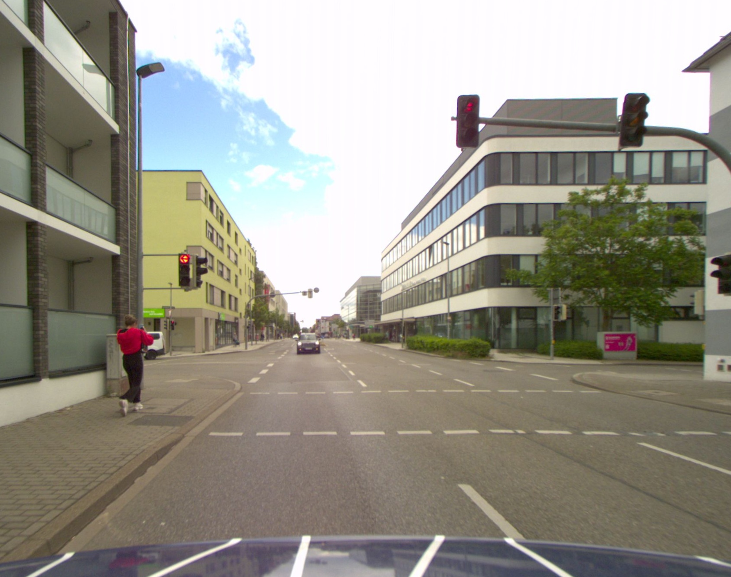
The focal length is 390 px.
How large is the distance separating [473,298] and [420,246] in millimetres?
16494

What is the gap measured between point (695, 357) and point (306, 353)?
24.1 metres

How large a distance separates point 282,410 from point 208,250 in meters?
31.4

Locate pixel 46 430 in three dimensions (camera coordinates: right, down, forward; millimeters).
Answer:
(-5109, 2227, 5392)

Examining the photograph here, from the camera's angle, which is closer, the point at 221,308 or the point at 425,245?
the point at 221,308

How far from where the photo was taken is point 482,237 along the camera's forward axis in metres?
32.2

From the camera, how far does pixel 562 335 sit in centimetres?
3469

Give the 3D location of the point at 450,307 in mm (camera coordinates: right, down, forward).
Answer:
(7330, 1864, 37277)

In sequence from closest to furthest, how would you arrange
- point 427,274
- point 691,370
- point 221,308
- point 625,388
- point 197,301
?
point 625,388, point 691,370, point 197,301, point 221,308, point 427,274

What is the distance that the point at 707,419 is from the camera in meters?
8.78

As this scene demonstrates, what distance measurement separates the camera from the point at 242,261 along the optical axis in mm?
54651

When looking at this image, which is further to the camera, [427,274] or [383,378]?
[427,274]

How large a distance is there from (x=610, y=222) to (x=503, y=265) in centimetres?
878

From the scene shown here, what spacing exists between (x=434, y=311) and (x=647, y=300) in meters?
19.1

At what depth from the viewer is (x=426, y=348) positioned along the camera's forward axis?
31.7m

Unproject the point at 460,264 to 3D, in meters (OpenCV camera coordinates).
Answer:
(7.70, -1.83, 36.01)

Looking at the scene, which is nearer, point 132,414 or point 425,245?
point 132,414

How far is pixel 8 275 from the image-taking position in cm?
586

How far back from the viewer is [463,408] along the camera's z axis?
29.9 ft

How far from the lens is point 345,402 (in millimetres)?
9535

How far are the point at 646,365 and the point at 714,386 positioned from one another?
15024 millimetres

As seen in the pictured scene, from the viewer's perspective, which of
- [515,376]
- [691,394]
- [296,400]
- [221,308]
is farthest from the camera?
[221,308]

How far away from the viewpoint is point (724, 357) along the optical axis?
1228cm
